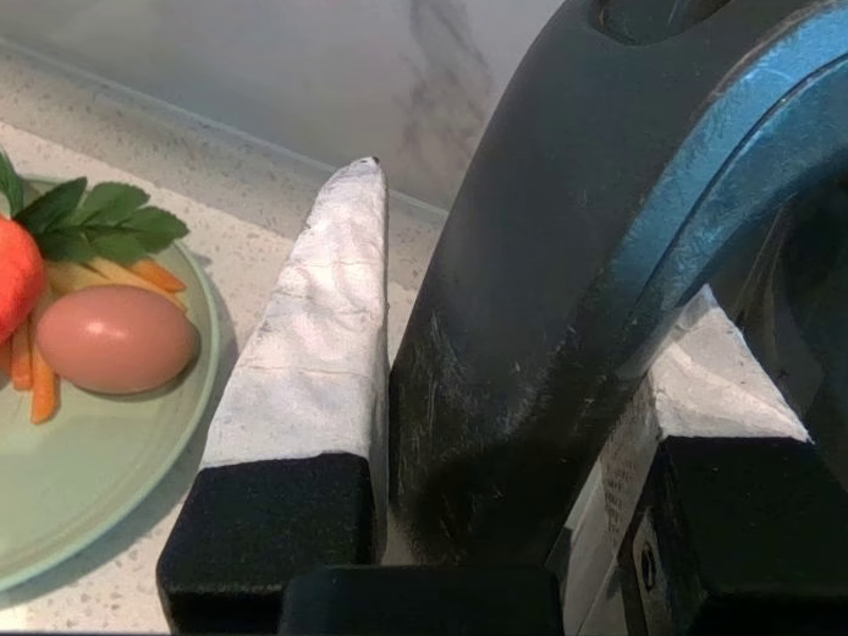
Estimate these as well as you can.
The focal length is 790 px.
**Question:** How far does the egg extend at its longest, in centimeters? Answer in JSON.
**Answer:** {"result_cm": 6.2}

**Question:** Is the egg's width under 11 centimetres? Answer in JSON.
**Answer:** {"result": true}

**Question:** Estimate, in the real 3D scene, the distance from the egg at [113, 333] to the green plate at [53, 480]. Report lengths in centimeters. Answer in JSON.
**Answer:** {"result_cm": 6.0}

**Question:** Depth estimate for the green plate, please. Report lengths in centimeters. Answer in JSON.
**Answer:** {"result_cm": 30.5}

